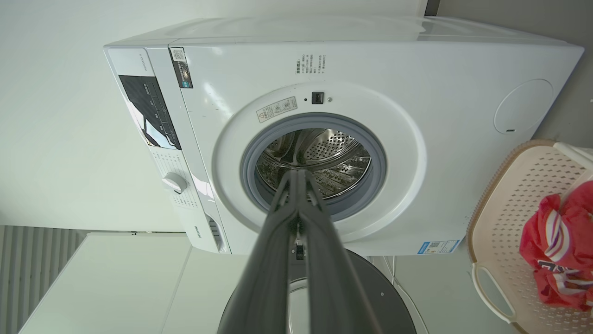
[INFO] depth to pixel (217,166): 527 mm
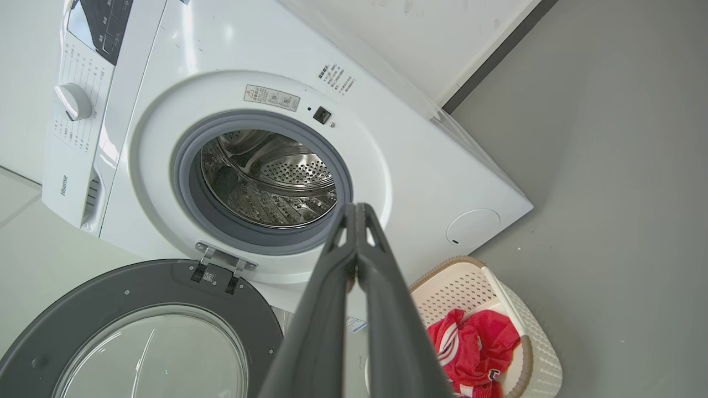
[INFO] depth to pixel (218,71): 383 mm
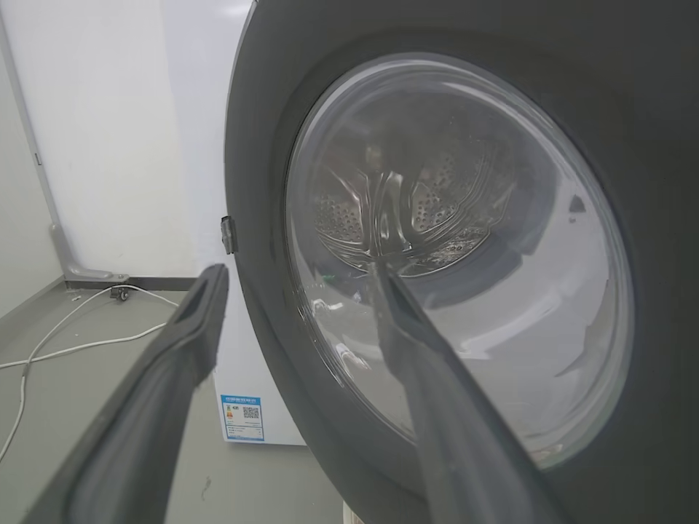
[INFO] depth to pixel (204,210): 443 mm
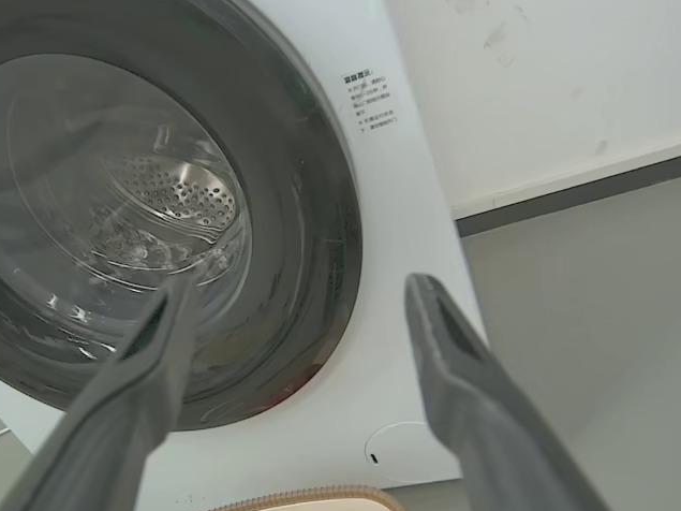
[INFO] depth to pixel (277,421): 611 mm
